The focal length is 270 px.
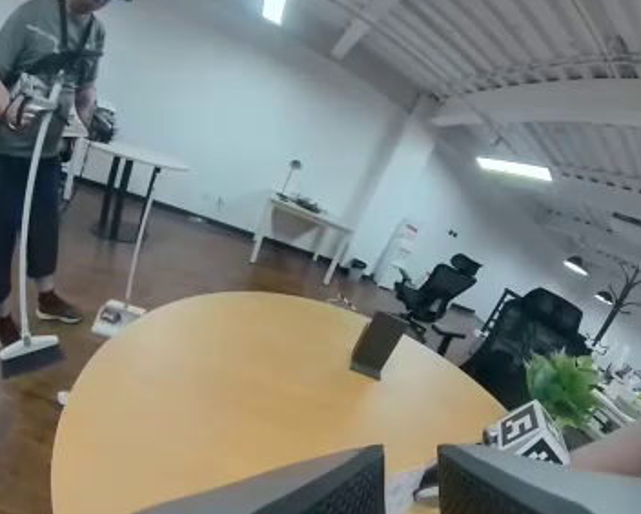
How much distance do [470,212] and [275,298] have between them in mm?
4858

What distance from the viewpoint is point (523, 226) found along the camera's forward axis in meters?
4.626

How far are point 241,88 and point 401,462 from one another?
4.049 metres

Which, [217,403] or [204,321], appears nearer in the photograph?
[217,403]

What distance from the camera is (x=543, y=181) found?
351.4cm

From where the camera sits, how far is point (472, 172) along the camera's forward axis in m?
4.368

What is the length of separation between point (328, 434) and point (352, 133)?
157.41 inches

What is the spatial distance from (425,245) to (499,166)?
1.996 metres

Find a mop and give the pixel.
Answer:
(44, 119)

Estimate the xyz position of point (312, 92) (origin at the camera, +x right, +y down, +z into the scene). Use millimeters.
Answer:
(-201, -2159, 3534)

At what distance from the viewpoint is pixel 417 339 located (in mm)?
2863

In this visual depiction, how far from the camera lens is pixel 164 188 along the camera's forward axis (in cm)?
360.7

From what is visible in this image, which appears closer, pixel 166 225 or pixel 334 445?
pixel 334 445

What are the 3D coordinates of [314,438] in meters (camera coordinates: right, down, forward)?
(-0.026, 0.289, 0.396)

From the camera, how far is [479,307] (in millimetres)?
4943

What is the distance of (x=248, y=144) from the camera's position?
11.947ft

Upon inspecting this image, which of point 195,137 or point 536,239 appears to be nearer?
point 195,137

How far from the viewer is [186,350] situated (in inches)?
19.84
